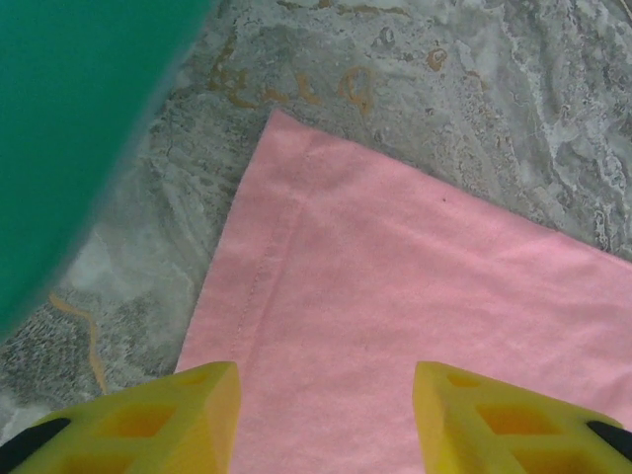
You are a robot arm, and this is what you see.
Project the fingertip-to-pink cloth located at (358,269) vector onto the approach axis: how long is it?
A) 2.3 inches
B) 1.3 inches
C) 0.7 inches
A)
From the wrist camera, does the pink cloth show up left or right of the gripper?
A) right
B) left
A)
